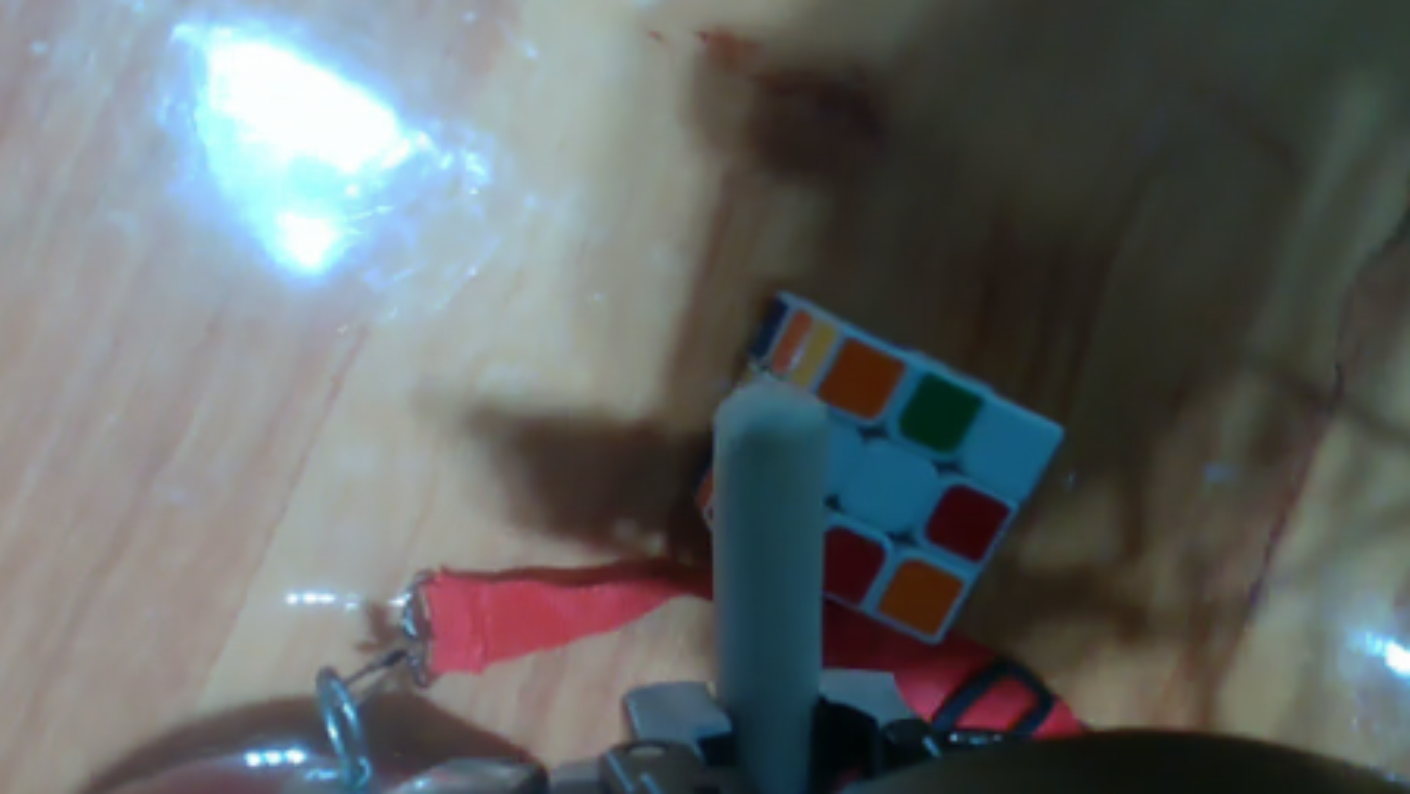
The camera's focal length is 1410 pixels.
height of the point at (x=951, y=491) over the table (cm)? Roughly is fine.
Roughly 6 cm.
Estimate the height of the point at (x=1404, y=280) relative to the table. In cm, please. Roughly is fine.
Roughly 0 cm.
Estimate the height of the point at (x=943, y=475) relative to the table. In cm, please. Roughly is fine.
Roughly 6 cm.
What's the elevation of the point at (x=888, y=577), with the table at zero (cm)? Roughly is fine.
Roughly 6 cm.
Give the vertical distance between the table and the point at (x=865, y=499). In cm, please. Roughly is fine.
Roughly 6 cm.
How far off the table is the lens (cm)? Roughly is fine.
Roughly 35 cm.
